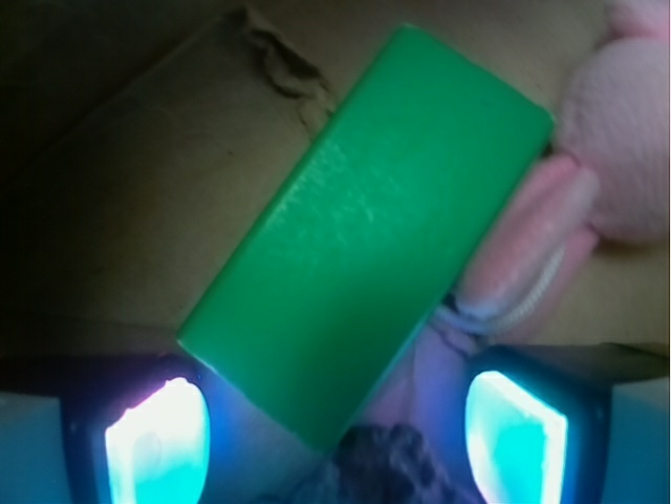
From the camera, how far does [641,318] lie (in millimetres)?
85
